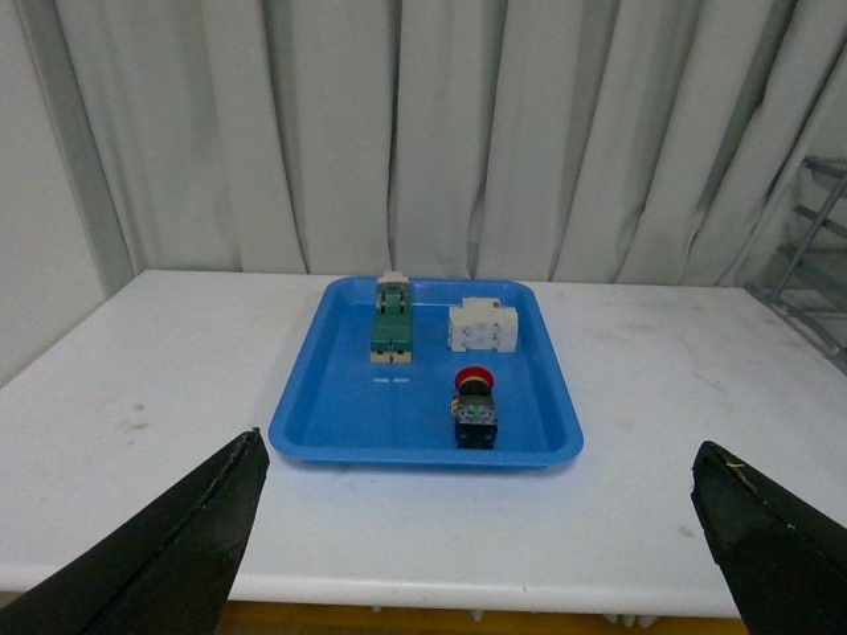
[request] fingertips—the blue tray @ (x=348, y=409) distance, in metres? Answer in a sentence.
[reply] The gap from the gripper tips to the blue tray is around 0.420 m.
